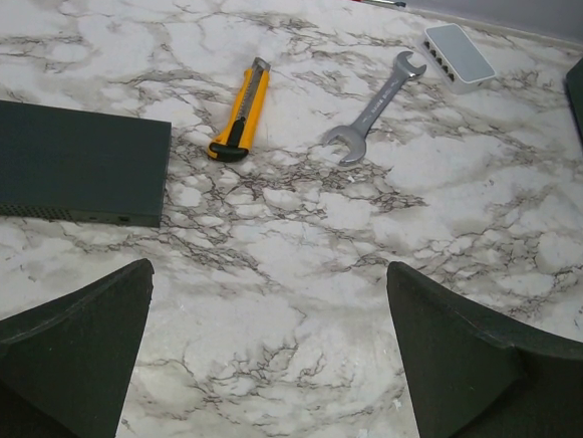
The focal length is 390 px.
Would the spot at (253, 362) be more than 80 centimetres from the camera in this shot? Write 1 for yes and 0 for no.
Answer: 0
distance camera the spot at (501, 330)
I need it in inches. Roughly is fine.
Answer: 3
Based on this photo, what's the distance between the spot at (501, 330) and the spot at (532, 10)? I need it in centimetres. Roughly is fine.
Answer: 73
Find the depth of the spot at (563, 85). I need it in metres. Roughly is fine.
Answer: 0.60
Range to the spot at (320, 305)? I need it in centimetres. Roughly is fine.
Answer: 36
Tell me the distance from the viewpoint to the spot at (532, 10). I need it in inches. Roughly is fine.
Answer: 24
